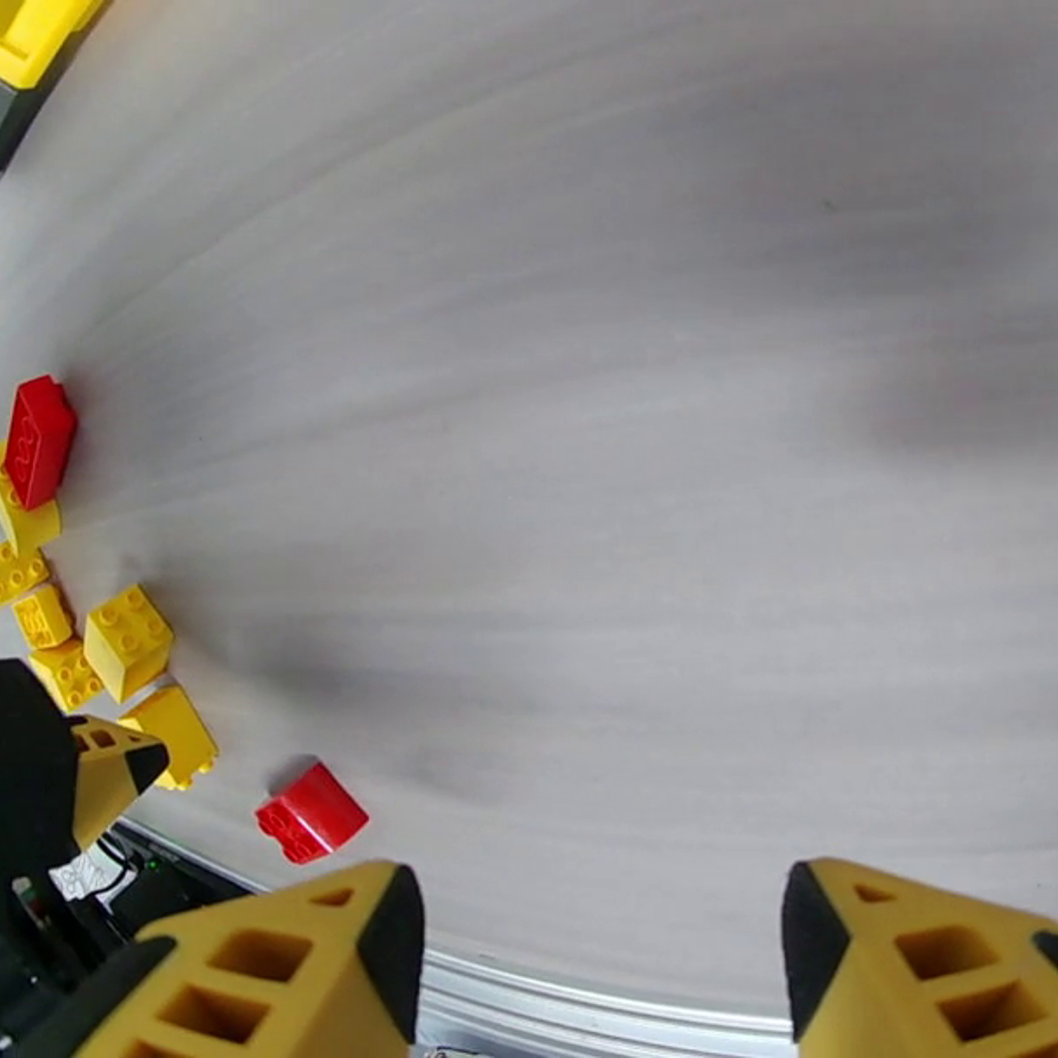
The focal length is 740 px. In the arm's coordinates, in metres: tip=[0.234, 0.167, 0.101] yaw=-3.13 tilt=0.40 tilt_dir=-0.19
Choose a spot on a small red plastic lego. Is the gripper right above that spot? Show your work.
Small red plastic lego: at (312, 816)
Where the gripper would land: (774, 607)
Error right in the image ≈ -0.164 m
Error up in the image ≈ -0.120 m
Image right, in the arm's axes = (cos(yaw), sin(yaw)) = (cos(-3.13), sin(-3.13)) = (-1.000, -0.012)
Image up, in the arm's axes = (-sin(yaw), cos(yaw)) = (0.012, -1.000)
Move = error right · image right + error up · image up = -0.164 · (-1.000, -0.012) + (-0.120) · (0.012, -1.000) = (0.163, 0.122) m
Goal = tip + move = (0.234, 0.167) + (0.163, 0.122) = (0.397, 0.289) m
Length of the move = √(0.163² + 0.122²) = 0.204 m
Lined up (within 0.02 m)? 0.204 ≥ 0.02, so no
